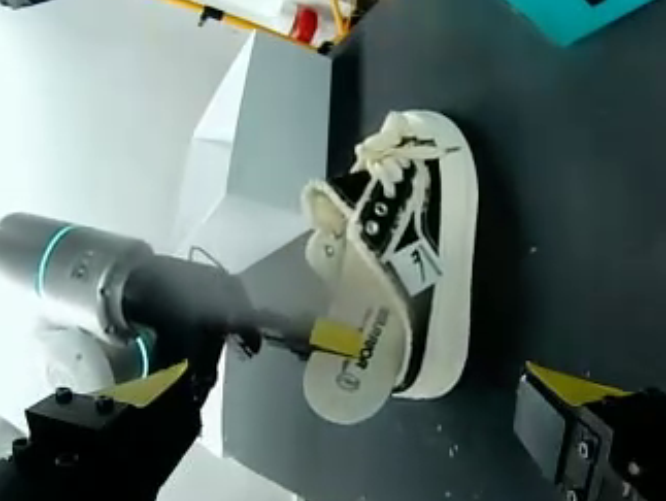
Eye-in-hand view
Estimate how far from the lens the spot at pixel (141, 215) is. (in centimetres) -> 174.2 cm.
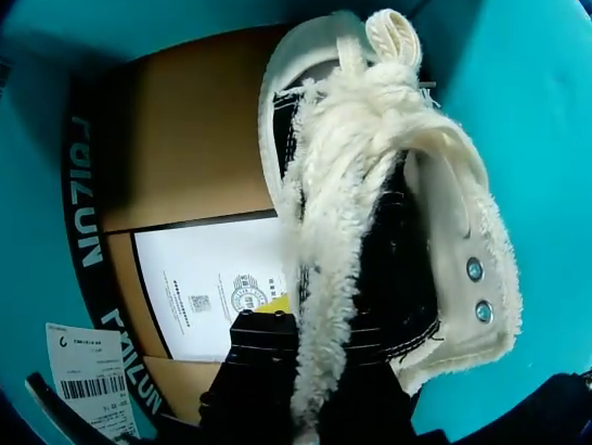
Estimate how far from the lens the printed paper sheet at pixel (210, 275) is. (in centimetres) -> 14.6 cm.
